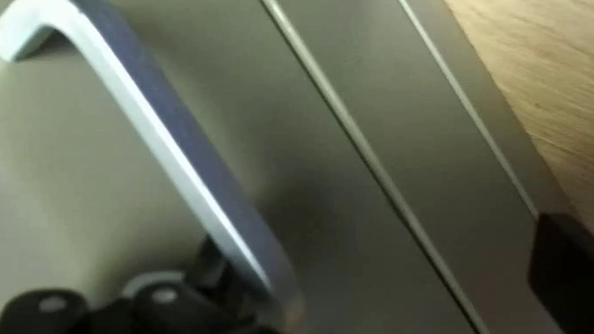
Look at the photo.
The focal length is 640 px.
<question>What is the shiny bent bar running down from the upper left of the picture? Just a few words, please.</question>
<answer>A metal handle</answer>
<question>Which is the far one, the spot at pixel <557, 228> or the spot at pixel <271, 292>? Format: JSON</question>
<answer>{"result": "spot at pixel <557, 228>"}</answer>
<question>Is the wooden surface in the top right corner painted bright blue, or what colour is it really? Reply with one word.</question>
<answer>Tan</answer>
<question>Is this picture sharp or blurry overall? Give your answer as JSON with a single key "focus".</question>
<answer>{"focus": "blurry"}</answer>
<question>Guess how far the handle at <163, 117> is from the lens. Use inches. Format: JSON</question>
<answer>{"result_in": 5.2}</answer>
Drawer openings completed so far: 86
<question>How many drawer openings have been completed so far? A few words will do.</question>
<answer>86 drawer openings</answer>
